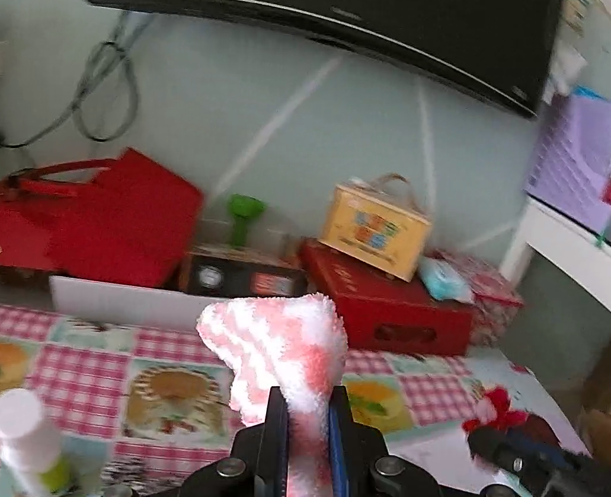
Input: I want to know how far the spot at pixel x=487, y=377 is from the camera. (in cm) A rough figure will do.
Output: 55 cm
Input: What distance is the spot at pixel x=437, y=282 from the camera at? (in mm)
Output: 704 mm
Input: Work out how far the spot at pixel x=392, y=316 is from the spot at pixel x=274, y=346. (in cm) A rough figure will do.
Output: 56 cm
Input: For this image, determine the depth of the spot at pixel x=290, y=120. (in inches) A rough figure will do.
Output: 29 in
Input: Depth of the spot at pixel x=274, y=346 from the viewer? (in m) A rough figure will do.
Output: 0.11 m
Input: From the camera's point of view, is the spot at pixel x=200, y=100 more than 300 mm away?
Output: Yes
